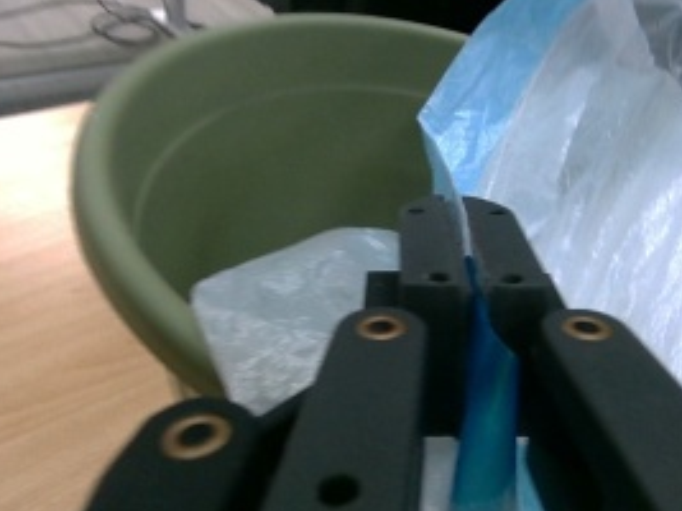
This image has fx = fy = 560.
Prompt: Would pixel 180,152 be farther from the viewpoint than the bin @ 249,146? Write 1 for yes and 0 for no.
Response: 0

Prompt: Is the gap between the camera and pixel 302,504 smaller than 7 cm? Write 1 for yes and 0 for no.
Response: 1

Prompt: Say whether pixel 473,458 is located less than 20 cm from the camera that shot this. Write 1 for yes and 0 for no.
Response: 1

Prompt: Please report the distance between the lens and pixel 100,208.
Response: ~13.4 cm

